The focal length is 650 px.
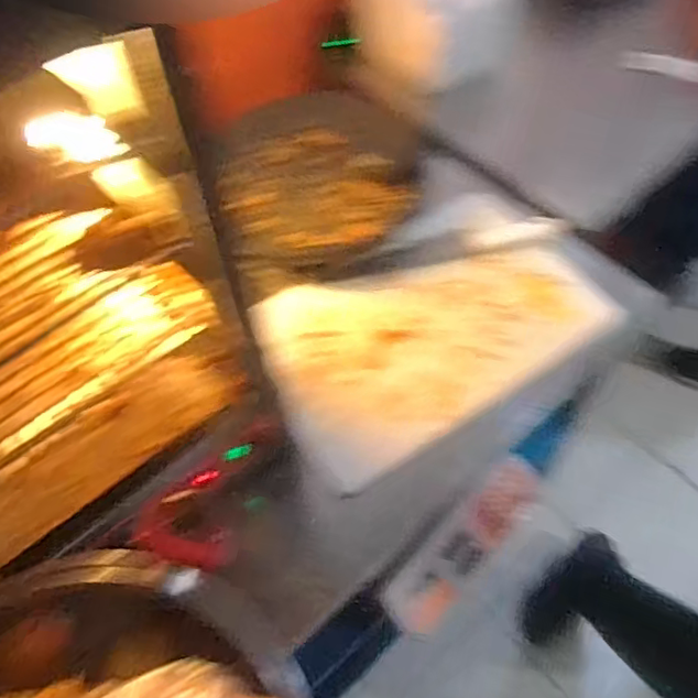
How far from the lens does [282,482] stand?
77.7 cm

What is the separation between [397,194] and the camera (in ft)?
3.226

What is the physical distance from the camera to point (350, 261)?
0.930 metres

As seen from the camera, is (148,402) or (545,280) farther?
(545,280)

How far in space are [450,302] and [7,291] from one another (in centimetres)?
55.3

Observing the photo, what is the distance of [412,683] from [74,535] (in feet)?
3.992

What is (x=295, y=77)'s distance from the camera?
1335 millimetres

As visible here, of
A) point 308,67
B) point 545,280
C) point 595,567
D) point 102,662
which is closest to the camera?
point 102,662

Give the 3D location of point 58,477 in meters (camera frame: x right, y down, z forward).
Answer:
(-0.301, 0.133, 0.671)

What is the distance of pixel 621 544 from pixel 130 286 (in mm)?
1533

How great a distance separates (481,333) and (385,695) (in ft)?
3.670

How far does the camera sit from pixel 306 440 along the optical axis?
798 mm

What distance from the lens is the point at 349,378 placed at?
0.851 meters

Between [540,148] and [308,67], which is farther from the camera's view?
[540,148]

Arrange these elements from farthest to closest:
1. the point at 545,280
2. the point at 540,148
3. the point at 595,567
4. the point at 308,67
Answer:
1. the point at 540,148
2. the point at 595,567
3. the point at 308,67
4. the point at 545,280

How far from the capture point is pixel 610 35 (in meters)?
1.442

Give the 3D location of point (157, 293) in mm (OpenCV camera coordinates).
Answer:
(-226, -66, 765)

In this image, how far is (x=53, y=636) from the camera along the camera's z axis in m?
0.615

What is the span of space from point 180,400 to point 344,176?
0.458 meters

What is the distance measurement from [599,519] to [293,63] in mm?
1454

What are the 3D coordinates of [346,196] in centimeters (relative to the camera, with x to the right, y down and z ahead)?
(-0.4, -22.9, 97.1)

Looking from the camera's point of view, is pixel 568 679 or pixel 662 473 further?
pixel 662 473

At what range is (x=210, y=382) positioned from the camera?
28.72 inches
